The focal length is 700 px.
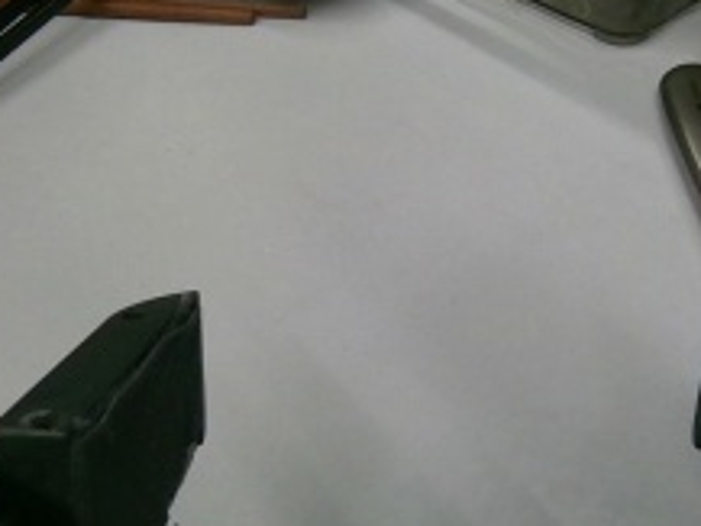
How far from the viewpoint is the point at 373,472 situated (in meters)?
0.138

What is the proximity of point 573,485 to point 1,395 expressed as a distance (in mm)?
126

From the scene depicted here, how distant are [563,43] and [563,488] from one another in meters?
0.150

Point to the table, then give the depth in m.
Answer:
(457, 440), 0.140 m

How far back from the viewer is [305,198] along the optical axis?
19.2 cm

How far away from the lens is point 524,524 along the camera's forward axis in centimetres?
12.7

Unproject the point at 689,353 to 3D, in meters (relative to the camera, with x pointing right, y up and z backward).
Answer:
(0.072, -0.019, -0.145)

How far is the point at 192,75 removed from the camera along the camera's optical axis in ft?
0.781

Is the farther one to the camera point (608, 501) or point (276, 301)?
point (276, 301)

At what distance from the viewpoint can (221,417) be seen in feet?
0.493

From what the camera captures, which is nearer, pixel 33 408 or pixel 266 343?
pixel 33 408

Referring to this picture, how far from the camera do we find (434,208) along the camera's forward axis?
7.22 inches

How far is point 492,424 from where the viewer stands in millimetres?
141

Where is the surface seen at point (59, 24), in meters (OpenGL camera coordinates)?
(-0.110, 0.091, -0.272)

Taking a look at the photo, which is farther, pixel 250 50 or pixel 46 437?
pixel 250 50

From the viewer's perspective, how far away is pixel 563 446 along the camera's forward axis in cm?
13.6

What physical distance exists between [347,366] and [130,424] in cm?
8.5

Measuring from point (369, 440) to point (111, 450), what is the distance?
0.265 feet
